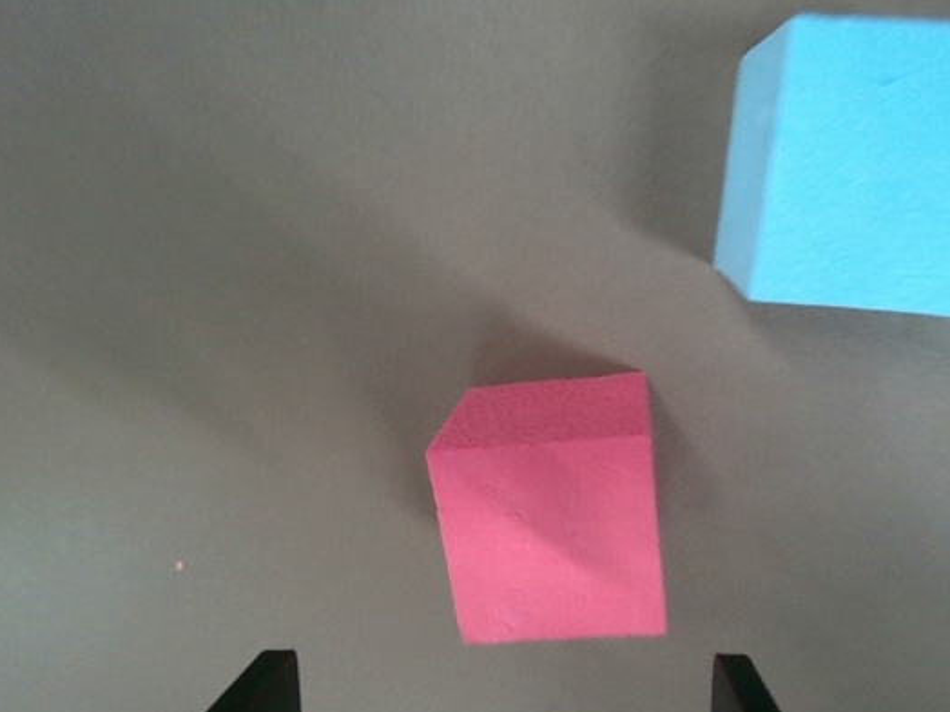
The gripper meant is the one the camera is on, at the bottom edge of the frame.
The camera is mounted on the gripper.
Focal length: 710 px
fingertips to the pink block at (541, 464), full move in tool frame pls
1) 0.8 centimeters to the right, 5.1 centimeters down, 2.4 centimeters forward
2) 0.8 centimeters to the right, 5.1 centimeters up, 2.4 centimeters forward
2
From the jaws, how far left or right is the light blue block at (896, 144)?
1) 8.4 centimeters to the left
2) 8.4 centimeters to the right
2
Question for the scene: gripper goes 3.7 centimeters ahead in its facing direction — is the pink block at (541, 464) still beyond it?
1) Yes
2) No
2
